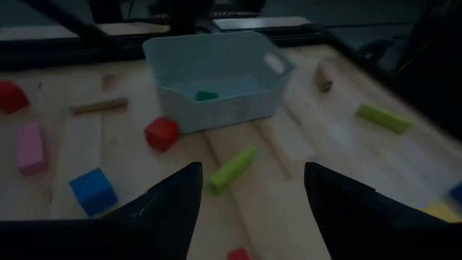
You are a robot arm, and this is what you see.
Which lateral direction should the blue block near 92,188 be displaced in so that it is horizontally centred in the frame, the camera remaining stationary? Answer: right
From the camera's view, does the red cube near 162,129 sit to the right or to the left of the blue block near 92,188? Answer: right
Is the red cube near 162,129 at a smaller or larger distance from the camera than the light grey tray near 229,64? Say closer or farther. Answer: closer
